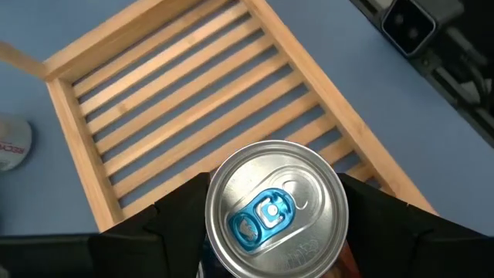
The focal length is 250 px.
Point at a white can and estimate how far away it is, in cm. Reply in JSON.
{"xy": [16, 133], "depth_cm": 26.8}
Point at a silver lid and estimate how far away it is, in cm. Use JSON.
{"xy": [276, 166], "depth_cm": 9.9}
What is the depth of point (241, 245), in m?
0.09
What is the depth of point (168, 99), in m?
0.27
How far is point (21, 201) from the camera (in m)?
0.27
